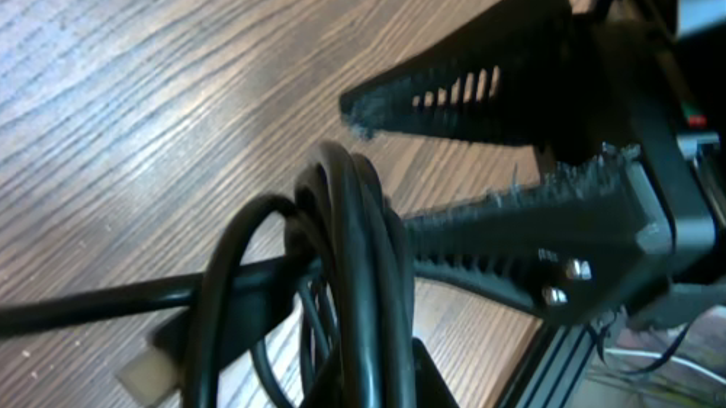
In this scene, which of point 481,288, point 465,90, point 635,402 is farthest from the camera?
point 635,402

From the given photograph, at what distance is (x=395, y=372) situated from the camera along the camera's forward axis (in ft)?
0.22

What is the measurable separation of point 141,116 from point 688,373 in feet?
5.53

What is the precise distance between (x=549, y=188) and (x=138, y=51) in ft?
0.73

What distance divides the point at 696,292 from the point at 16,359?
0.891ft

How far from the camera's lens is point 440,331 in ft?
1.15

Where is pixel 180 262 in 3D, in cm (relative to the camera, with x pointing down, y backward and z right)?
(3.1, -25.8, -9.7)

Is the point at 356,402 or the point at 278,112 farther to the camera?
the point at 278,112

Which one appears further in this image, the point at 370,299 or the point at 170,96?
the point at 170,96

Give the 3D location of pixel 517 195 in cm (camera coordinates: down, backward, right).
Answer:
(-0.2, -11.4, 3.8)

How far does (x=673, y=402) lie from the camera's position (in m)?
1.51

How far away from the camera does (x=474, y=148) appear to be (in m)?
0.36

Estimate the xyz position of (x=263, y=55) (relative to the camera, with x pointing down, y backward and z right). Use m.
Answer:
(-0.087, -0.278, -0.058)

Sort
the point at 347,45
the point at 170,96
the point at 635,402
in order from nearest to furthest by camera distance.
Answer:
the point at 170,96, the point at 347,45, the point at 635,402

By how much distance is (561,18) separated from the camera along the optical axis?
13.8cm

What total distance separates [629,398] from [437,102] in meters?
1.91

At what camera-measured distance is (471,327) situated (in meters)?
0.36

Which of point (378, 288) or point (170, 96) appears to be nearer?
point (378, 288)

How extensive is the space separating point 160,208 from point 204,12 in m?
0.11

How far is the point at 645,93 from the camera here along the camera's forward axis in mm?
117

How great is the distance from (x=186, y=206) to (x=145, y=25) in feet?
0.32

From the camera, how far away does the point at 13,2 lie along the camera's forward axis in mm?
219

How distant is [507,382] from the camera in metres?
0.39
